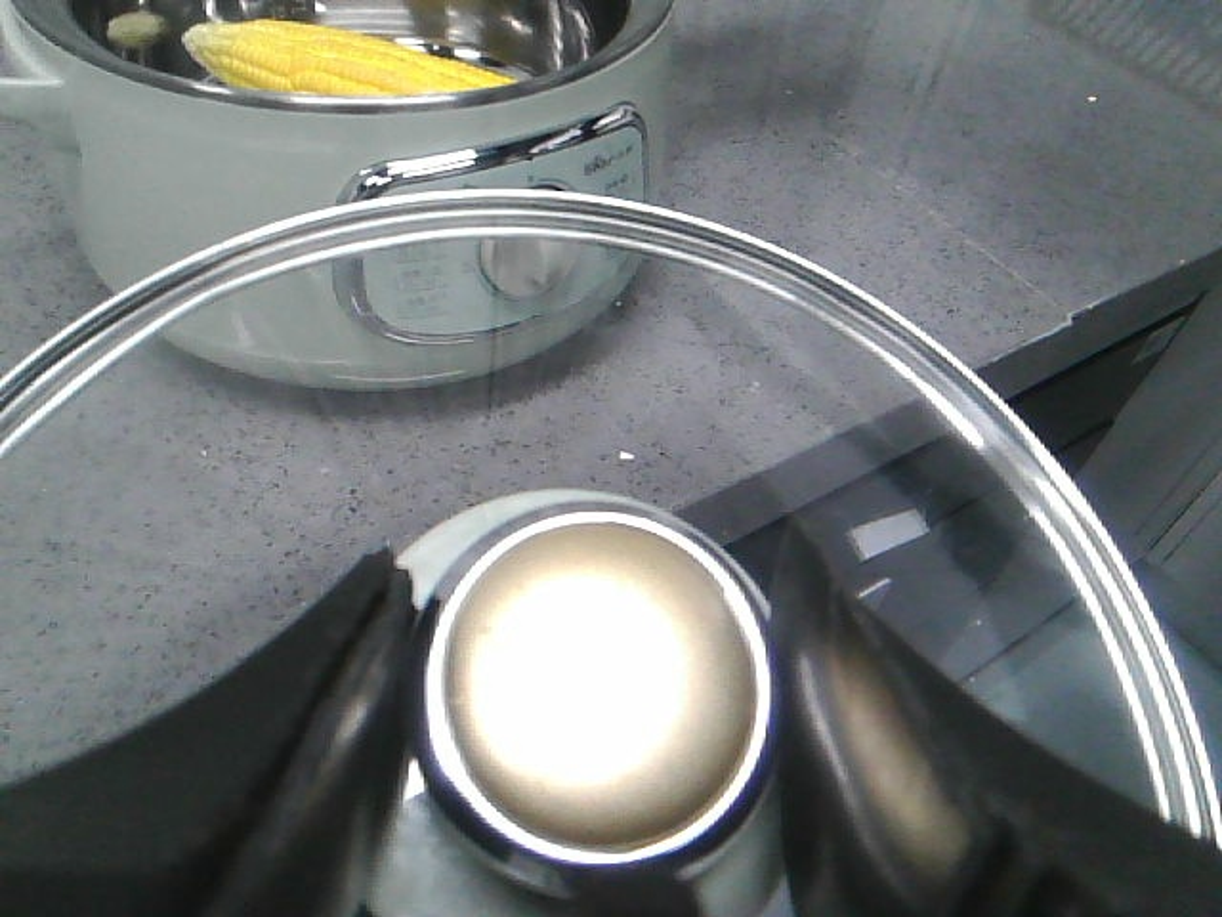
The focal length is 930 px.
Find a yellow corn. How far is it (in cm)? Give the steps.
Pixel: (273, 56)
Edges: (188, 48), (502, 74)
Apparent size = sqrt((502 - 188)^2 + (74 - 48)^2) = 315 px
Physical size ≈ 13.9 cm
Depth = focal length * physical size / apparent size = 930 * 13.9 / 315 = 41.0 cm
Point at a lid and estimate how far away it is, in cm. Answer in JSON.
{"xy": [728, 390], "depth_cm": 40.1}
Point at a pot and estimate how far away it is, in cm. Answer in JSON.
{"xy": [176, 161], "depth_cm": 29.3}
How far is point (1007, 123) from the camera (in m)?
0.582
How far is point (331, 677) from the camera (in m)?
0.088
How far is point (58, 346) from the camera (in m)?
0.167
